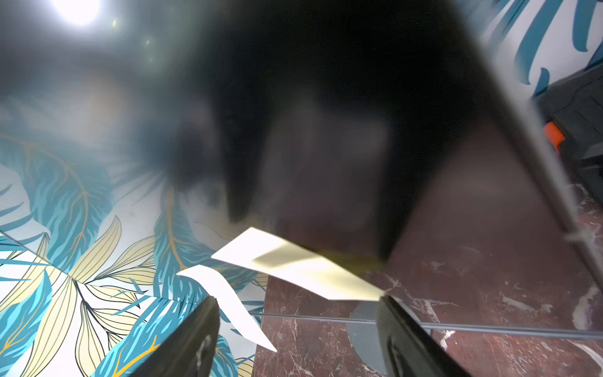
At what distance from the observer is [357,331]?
47.2cm

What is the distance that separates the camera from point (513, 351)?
11.55 inches

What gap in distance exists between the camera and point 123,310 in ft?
2.08

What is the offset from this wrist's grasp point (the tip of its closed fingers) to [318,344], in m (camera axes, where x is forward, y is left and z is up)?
(0.460, -0.058, -0.339)

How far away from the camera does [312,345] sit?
0.57 m

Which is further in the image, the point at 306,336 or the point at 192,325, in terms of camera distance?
the point at 306,336

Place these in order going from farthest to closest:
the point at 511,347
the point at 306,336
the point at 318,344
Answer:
the point at 306,336 > the point at 318,344 > the point at 511,347

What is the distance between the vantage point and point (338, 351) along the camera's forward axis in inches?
19.68

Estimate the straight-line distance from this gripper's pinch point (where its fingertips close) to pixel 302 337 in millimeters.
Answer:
626

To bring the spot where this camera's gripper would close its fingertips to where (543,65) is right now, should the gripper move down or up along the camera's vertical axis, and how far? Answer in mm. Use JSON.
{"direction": "up", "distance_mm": 223}

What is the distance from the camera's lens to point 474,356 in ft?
1.05

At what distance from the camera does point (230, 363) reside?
747 millimetres

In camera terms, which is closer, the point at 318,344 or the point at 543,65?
the point at 543,65

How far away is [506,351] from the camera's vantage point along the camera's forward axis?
0.30 metres

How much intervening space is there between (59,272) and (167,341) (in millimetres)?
826

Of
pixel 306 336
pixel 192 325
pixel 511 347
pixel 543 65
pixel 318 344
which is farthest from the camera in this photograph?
pixel 306 336

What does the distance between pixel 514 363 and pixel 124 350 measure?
0.88 metres

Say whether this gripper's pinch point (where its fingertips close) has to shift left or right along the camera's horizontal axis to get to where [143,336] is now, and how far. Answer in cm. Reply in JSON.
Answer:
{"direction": "left", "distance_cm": 46.4}

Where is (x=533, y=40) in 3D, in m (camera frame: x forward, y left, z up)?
(0.307, -0.346, 0.196)

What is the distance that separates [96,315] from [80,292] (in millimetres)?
74

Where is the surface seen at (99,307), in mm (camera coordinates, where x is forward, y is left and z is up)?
(606, 567, -327)

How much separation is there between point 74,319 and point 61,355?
0.241 ft

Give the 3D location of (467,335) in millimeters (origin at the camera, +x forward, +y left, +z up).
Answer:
(335, -272, -222)

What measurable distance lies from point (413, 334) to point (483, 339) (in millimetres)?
389

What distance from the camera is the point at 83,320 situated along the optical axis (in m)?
0.58

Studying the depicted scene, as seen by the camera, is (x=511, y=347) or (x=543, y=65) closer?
(x=511, y=347)

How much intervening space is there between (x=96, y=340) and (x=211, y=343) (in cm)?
78.5
